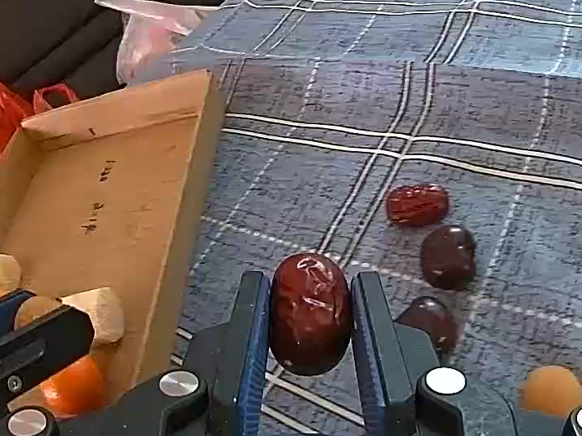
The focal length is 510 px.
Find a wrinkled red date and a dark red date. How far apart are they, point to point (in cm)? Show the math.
Wrinkled red date: pixel (313, 301), depth ≈ 11.0 cm
Dark red date: pixel (449, 250), depth ≈ 20.9 cm
Gap in the image plane ≈ 6.1 cm
Depth gap = 20.9 − 11.0 = 9.9 cm
Straight-line distance = √(gap in the image plane² + depth gap²) = √(6.1² + 9.9²) = 11.6 cm
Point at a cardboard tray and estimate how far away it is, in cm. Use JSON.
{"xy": [95, 194], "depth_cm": 35.4}
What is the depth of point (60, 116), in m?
0.396
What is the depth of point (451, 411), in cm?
7.1
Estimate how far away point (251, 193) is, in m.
0.309
